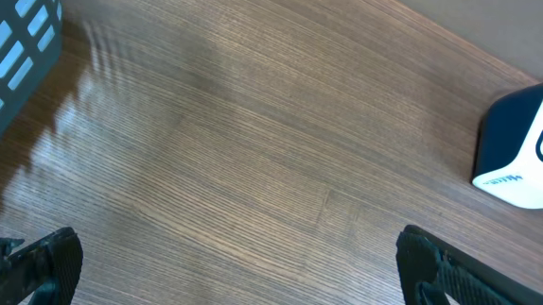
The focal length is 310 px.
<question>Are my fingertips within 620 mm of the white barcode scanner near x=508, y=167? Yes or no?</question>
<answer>Yes</answer>
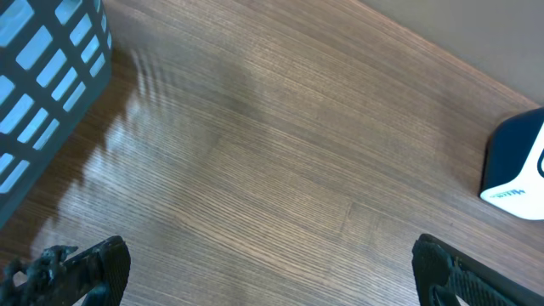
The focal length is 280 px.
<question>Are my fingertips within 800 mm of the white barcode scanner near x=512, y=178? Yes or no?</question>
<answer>Yes</answer>
